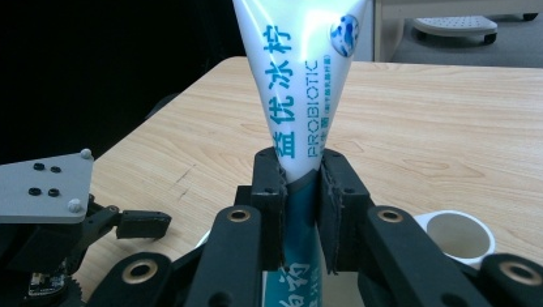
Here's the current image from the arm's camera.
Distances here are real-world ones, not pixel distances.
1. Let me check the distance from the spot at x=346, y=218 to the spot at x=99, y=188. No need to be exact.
0.33 m.
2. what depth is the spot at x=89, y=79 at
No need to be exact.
1.17 m.
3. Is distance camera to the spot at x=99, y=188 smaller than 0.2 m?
No.
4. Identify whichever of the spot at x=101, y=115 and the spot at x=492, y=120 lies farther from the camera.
The spot at x=101, y=115.
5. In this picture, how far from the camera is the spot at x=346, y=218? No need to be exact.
0.08 m.
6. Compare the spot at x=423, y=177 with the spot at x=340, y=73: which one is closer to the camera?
The spot at x=340, y=73.
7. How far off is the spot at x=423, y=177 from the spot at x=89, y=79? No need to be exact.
1.33 m.
